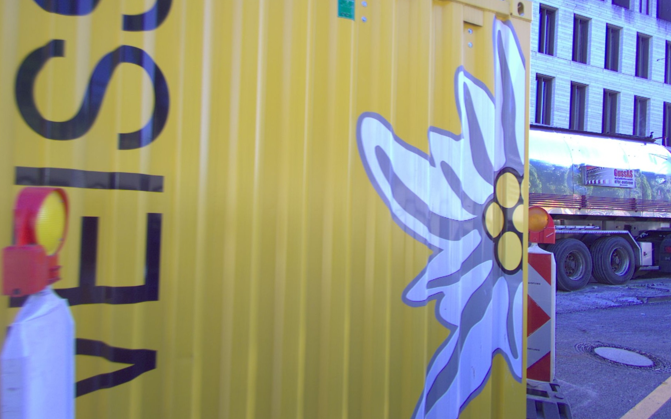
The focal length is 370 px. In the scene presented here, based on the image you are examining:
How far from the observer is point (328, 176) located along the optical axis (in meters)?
1.77

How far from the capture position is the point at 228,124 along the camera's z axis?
144cm

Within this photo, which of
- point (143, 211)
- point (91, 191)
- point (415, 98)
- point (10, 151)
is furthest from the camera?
point (415, 98)

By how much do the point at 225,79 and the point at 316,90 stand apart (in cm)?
38

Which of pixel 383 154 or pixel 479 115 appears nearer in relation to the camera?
pixel 383 154

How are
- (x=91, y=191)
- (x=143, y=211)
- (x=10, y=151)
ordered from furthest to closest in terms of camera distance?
(x=143, y=211)
(x=91, y=191)
(x=10, y=151)

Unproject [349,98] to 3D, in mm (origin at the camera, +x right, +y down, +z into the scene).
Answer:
(63, -486, 1663)

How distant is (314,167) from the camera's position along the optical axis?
5.12ft

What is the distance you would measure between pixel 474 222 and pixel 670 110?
2938cm

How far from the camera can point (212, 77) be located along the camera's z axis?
1587 mm

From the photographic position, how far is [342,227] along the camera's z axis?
5.20 feet

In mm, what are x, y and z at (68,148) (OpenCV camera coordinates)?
(-920, -202, 1270)

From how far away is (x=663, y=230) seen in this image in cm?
1002

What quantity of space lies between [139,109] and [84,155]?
0.36 metres

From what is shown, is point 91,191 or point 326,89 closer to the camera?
point 91,191

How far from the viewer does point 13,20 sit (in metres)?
1.27

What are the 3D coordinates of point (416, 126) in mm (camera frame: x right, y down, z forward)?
(411, -399, 1838)

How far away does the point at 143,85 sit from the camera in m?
1.29

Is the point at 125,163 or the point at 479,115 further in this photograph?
the point at 479,115

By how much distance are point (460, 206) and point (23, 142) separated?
77.0 inches

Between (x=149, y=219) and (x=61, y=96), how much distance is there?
1.62 ft

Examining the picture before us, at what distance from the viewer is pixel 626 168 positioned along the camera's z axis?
27.0 ft

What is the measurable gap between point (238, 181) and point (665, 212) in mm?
11070
